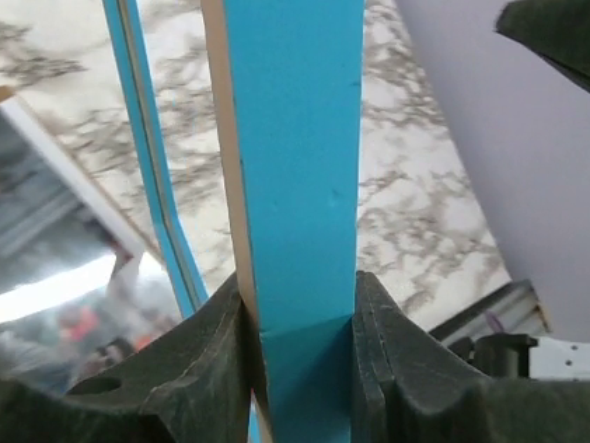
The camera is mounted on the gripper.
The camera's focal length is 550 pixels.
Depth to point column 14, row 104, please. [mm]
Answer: 472 mm
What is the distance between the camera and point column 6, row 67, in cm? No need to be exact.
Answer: 48 cm
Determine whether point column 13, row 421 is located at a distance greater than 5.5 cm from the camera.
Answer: no
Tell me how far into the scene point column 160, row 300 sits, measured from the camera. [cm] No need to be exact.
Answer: 49 cm
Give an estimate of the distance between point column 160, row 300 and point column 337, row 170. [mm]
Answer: 428 mm
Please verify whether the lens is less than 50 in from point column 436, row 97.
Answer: yes
